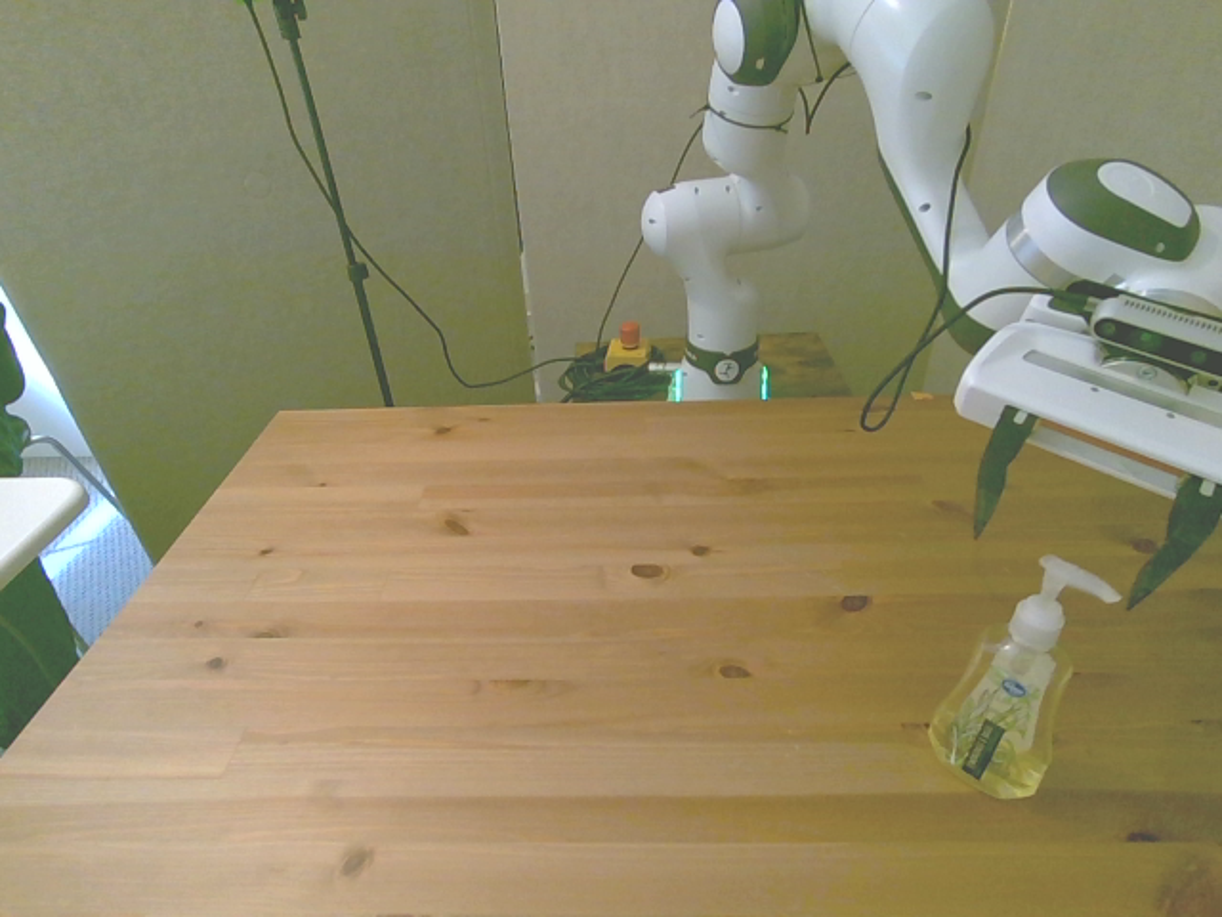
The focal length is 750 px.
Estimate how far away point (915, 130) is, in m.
0.659
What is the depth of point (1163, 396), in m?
0.487
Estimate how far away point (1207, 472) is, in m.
0.448
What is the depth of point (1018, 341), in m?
0.527
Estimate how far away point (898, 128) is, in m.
0.667
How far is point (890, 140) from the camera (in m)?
0.682
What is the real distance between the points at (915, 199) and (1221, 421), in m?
0.318
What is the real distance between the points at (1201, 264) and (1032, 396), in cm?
16.2
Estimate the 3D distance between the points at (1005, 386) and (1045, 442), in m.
0.047
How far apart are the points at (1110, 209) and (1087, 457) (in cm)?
17.5
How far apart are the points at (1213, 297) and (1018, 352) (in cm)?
12.7
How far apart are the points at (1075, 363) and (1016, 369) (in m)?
0.040
